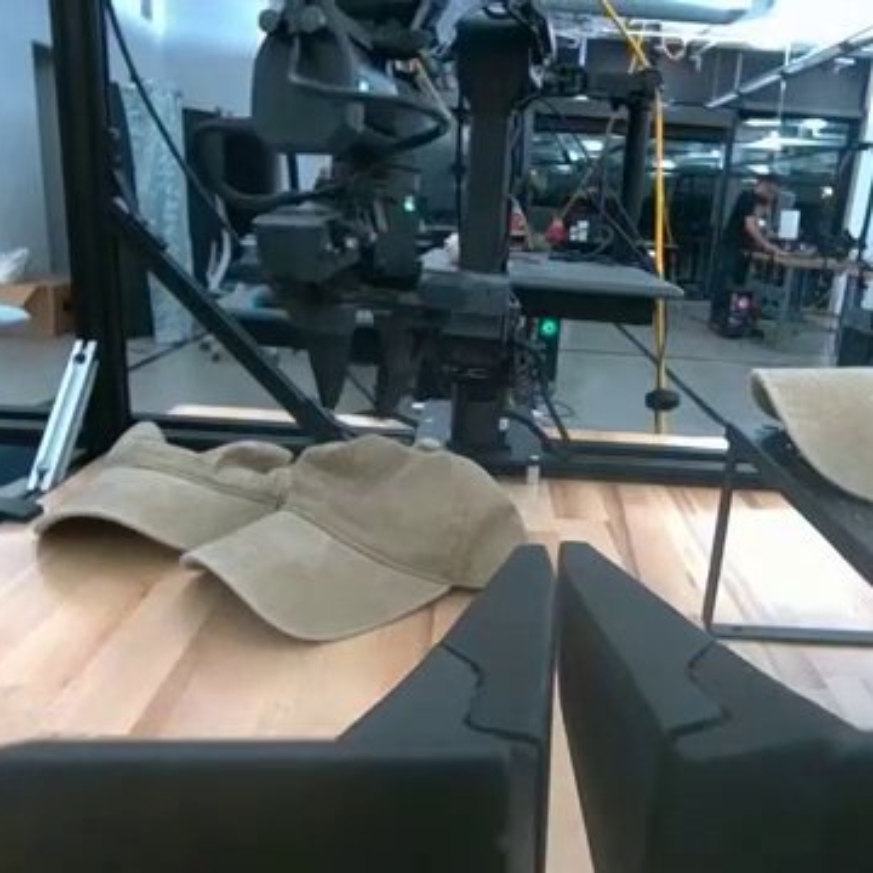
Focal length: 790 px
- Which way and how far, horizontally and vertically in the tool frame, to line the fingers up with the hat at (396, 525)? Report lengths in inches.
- 2.9 inches to the left, then 7.4 inches down
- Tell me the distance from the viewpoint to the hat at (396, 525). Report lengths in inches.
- 21.2 inches
